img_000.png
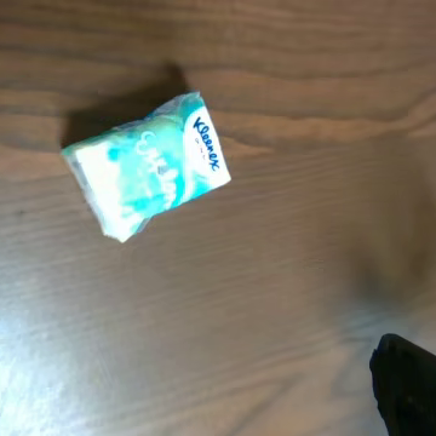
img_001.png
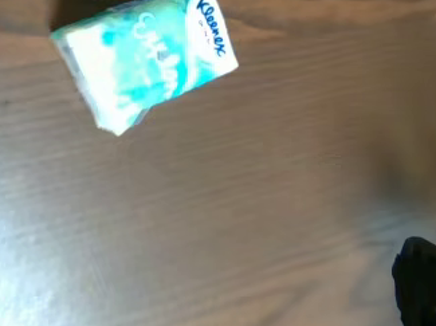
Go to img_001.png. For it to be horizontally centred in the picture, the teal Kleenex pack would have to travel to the right.
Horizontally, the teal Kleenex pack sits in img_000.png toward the left.
